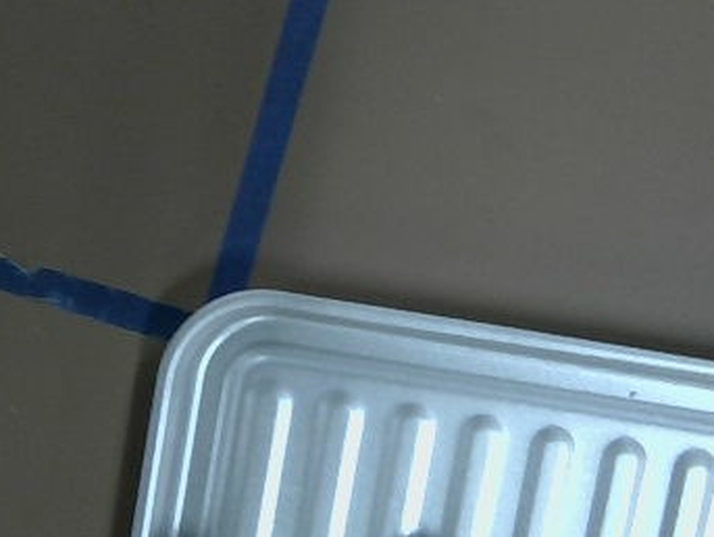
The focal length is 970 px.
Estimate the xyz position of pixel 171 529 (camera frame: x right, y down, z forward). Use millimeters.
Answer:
(-52, 73, 266)

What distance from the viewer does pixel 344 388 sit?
0.878 ft

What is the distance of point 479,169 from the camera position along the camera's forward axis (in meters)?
0.266

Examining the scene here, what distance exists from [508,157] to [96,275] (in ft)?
0.388

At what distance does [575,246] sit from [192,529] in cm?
13.3

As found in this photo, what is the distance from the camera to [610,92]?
26.5 cm

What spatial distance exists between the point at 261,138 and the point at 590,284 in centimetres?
9.9

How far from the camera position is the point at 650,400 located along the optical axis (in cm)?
26.8

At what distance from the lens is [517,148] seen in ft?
0.873

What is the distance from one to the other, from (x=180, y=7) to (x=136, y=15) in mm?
12

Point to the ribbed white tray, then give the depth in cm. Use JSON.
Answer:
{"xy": [656, 500], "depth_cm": 26.9}

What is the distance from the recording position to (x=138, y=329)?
26.9 centimetres

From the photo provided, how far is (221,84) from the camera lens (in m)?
0.265

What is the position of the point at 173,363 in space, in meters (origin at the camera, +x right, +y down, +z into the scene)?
(-0.049, 0.025, 0.256)

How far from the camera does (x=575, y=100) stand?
26.6 cm
